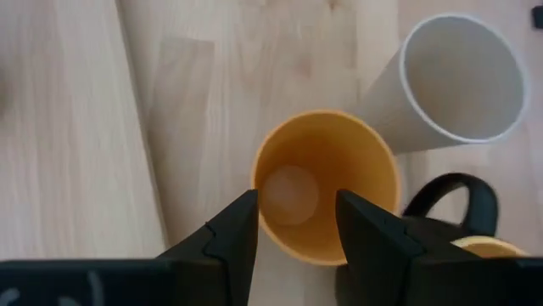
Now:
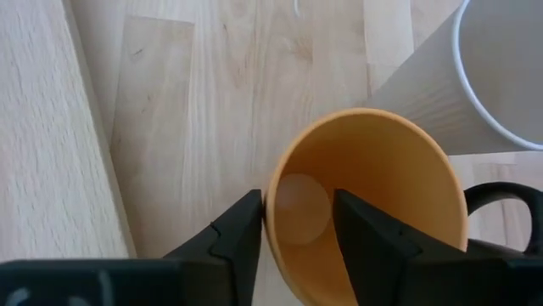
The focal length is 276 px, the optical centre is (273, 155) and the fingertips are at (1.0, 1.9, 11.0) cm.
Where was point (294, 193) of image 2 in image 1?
[289, 180]
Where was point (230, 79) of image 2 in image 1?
[242, 87]
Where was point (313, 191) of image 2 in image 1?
[305, 180]
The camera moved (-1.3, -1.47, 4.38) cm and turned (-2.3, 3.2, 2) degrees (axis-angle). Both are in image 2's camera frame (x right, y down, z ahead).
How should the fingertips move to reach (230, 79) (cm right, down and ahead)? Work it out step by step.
Same point in image 1: (242, 87)
Lens distortion: small
Corrected for the turn = (242, 87) rotated by (2.3, -3.2, -2) degrees = (223, 76)
Parallax in x = 223 - 230 = -7 px, too small to triangulate
Depth by eye ≈ 20.8 cm
Right of the camera = (x - centre x) * depth / focal length = (230 - 273) * 20.8 / 276 = -3.2 cm
Down from the camera = (y - centre y) * depth / focal length = (79 - 155) * 20.8 / 276 = -5.7 cm
From the fingertips = (right, down, depth) - fingertips = (-3.2, -5.7, 20.8) - (1.0, 1.9, 11.0) = (-4.2, -7.6, 9.8) cm
Between the fingers? no
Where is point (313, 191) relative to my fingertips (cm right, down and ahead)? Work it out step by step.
Same point in image 1: (305, 180)
Lens distortion: small
Corrected for the turn = (305, 180) rotated by (2.3, -3.2, -2) degrees = (290, 168)
Parallax in x = 290 - 313 = -23 px
Pixels from centre = 290 - 273 = 17 px
Depth = (focal length * move right - pixels from centre * move ahead) / parallax = (276 * (-1.3) - 17 * 4.38) / (-23) = (-358.8 - 74.46) / (-23) = -433.26 / (-23) = 18.8 cm
Right of the camera = (x - centre x) * depth / focal length = (313 - 273) * 18.8 / 276 = 2.7 cm
Down from the camera = (y - centre y) * depth / focal length = (191 - 155) * 18.8 / 276 = 2.5 cm
From the fingertips = (right, down, depth) - fingertips = (2.7, 2.5, 18.8) - (1.0, 1.9, 11.0) = (1.7, 0.6, 7.8) cm
Between the fingers? no
